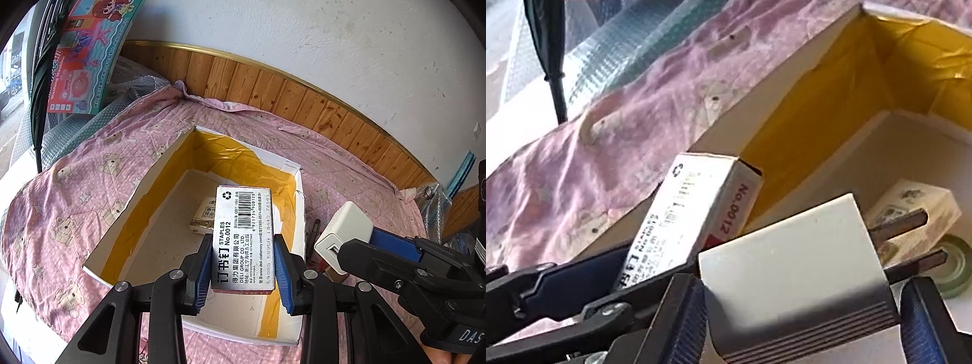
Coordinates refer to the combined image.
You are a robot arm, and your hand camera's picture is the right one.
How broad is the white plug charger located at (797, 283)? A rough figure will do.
4 cm

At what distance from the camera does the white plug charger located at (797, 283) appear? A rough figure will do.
12 cm

